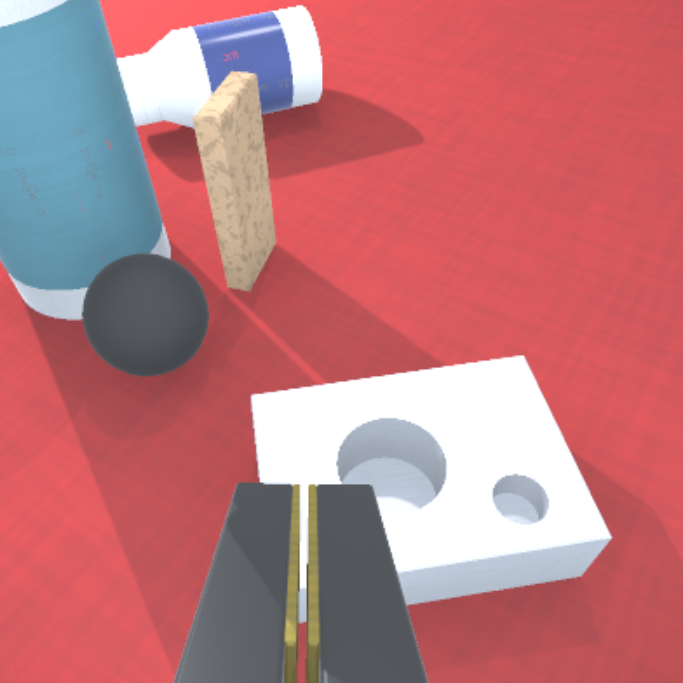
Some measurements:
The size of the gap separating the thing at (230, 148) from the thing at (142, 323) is 1.8 cm.
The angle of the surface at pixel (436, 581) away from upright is 0°.
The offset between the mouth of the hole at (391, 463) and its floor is 2.1 cm.
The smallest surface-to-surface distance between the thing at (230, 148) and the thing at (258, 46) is 7.9 cm.
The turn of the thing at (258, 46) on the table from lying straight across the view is 21°.
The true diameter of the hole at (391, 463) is 2.8 cm.
